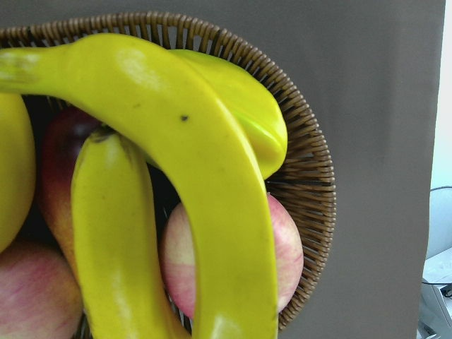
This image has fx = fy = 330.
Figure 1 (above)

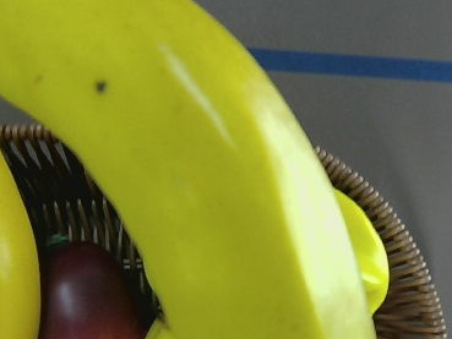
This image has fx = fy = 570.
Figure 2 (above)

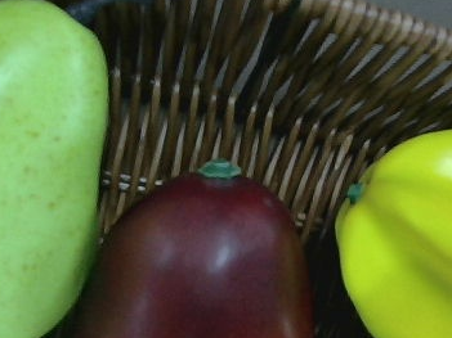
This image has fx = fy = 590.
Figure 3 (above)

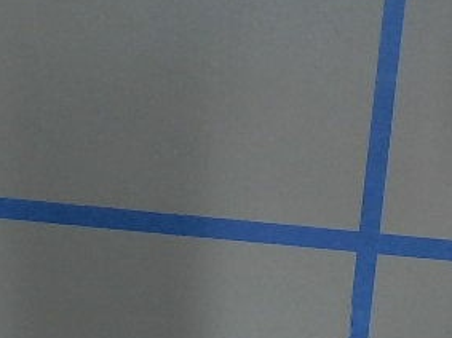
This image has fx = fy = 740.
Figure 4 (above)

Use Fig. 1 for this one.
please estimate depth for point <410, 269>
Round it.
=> 0.26 metres
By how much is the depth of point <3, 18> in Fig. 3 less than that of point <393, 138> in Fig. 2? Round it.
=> 0.15 metres
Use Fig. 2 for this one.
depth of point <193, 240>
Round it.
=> 0.09 metres
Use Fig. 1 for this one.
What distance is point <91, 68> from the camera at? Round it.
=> 0.12 metres
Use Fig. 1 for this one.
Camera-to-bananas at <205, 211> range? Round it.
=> 0.13 metres
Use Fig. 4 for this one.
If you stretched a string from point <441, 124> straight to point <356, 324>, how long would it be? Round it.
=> 0.10 metres
